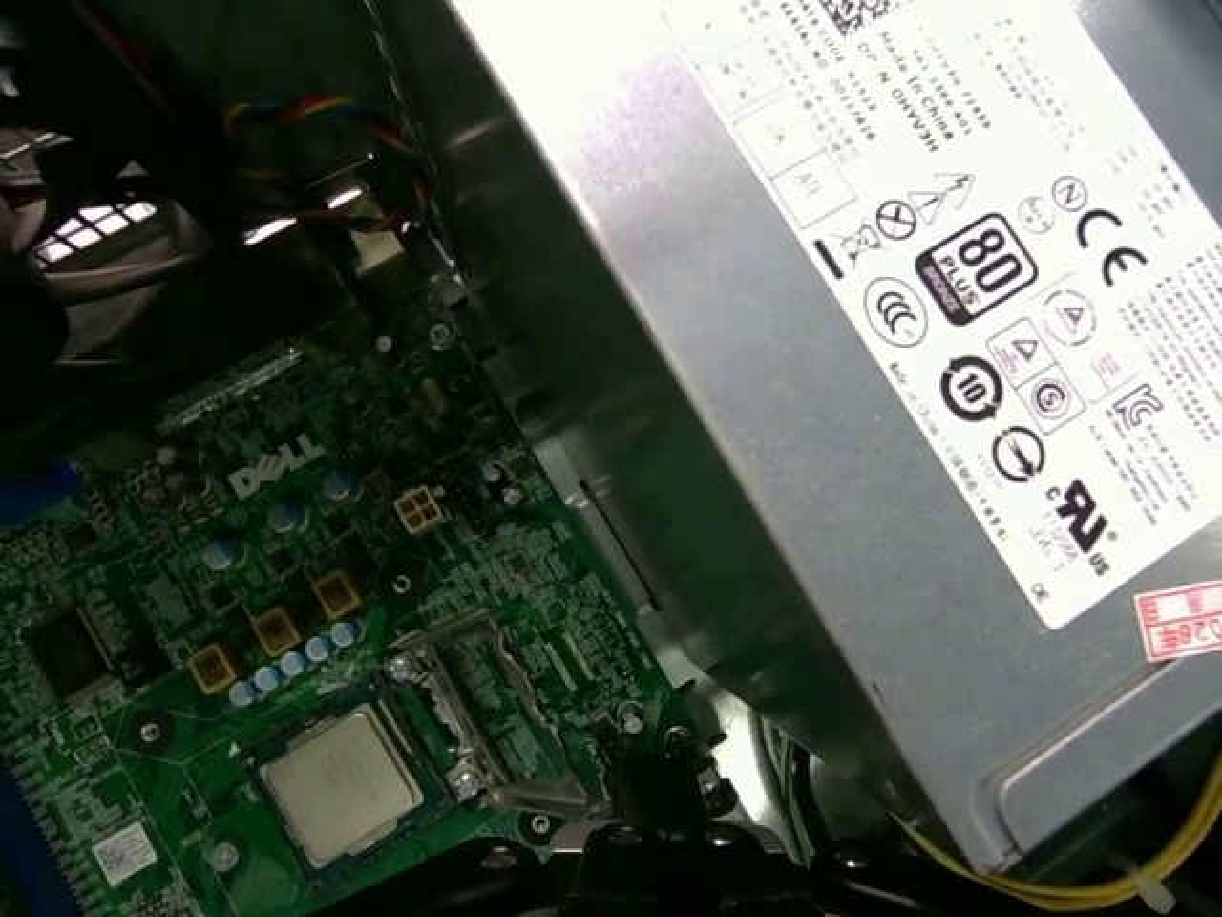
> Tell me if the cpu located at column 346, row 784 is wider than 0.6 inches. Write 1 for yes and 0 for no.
1
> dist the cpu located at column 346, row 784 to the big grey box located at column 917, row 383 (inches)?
Approximately 7.1 inches
